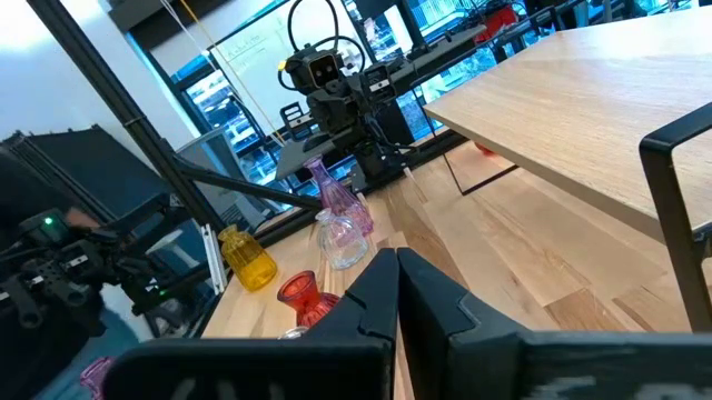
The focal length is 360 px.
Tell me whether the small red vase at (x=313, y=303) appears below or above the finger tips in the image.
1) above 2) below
2
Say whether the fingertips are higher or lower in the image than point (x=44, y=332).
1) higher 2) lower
1
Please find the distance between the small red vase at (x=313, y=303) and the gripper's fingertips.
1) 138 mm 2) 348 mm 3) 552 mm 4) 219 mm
4
